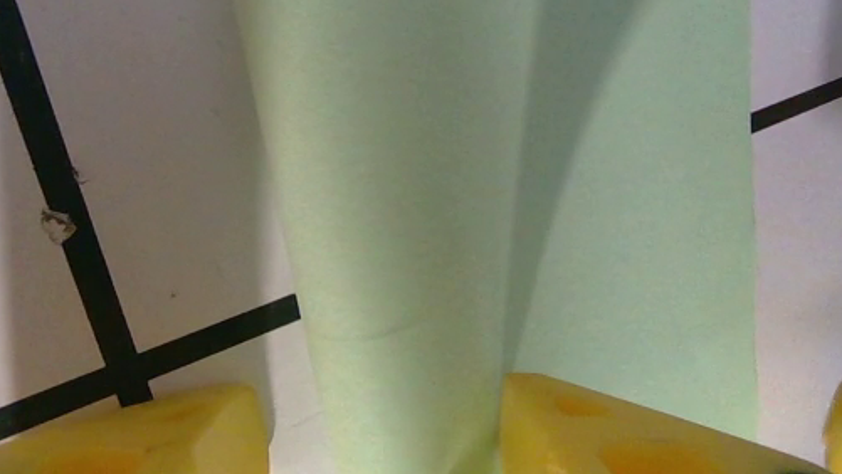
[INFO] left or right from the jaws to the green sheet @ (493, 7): right
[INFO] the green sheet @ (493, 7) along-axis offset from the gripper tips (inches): 1.0
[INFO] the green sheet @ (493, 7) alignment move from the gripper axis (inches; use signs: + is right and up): [0.7, 2.0]
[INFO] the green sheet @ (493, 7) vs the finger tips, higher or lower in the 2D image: higher
